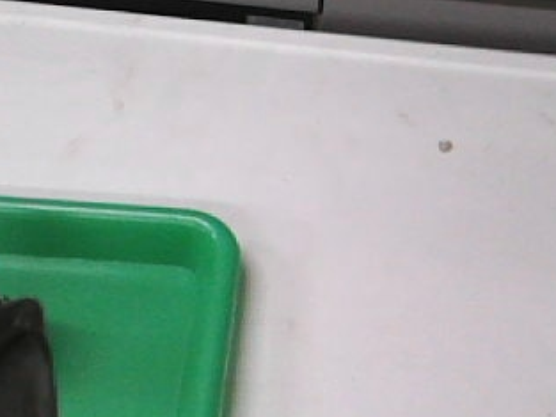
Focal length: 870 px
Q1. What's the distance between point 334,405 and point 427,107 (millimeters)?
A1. approximately 210mm

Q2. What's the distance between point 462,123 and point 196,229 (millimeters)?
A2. approximately 193mm

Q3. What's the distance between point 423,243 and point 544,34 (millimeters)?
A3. approximately 194mm

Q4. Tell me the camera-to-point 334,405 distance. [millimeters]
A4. approximately 420mm

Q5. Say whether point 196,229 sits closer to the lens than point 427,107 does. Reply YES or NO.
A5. YES

